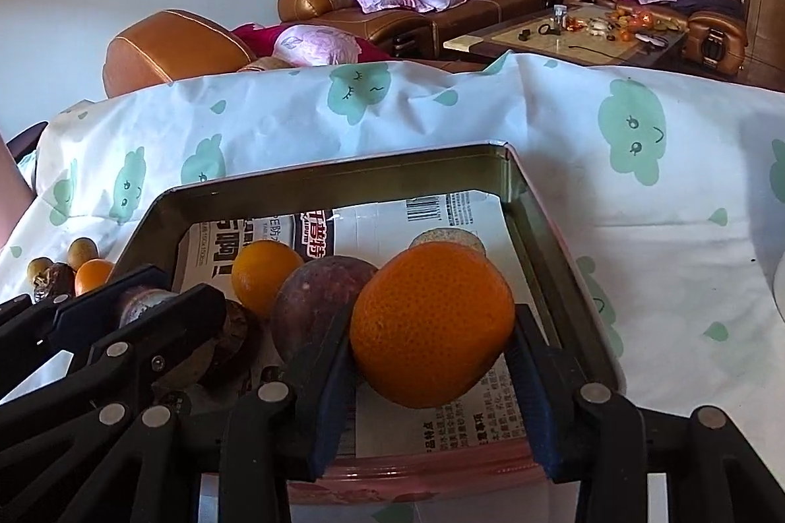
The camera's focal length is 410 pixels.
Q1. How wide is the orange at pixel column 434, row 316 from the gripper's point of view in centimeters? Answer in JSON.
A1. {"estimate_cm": 4.4}

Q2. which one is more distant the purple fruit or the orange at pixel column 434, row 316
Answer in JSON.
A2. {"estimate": "purple fruit"}

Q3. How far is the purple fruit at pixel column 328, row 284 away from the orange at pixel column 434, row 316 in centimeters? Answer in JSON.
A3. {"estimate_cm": 5.3}

